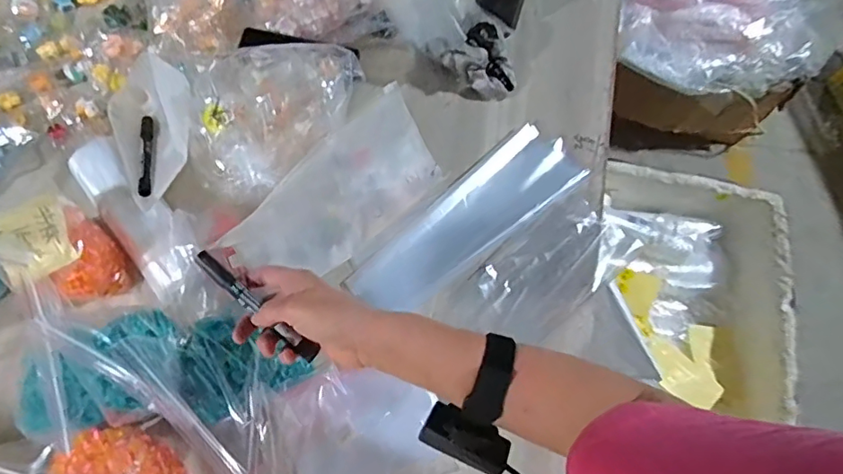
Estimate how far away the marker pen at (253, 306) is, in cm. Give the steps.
Edges: (196, 255), (316, 357)
True size across the view ≈ 13.7 cm
Size in the image = √((316 - 196)² + (357 - 255)²) = 157 px
Focal length ≈ 540 px
Distance = focal length · true size / size in the image = 540 · 13.7 / 157 = 47.1 cm
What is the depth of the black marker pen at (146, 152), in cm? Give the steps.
Edges: (148, 115), (145, 197)
True size across the view ≈ 10.0 cm
Size in the image = √((148 - 145)² + (197 - 115)²) = 82 px
Distance = focal length · true size / size in the image = 540 · 10.0 / 82 = 65.9 cm
